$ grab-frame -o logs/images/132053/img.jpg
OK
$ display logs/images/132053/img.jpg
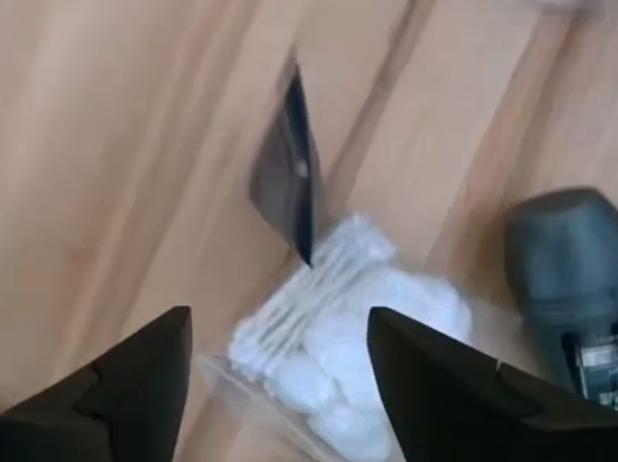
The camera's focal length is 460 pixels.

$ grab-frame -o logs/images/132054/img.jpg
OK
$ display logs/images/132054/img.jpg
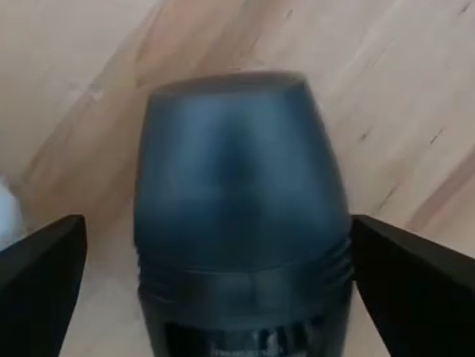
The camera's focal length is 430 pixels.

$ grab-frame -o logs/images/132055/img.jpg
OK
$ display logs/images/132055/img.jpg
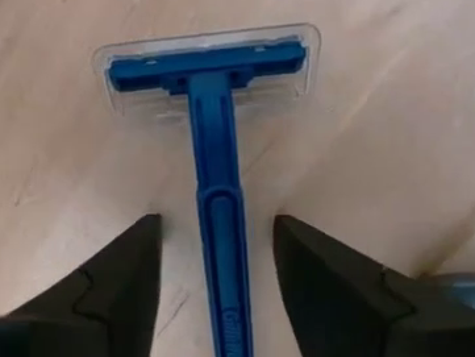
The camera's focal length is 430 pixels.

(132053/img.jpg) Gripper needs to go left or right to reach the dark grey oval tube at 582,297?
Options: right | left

right

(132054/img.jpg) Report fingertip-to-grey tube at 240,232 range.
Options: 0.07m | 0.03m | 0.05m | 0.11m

0.03m

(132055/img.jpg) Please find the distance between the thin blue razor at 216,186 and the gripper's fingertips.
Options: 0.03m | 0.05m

0.03m

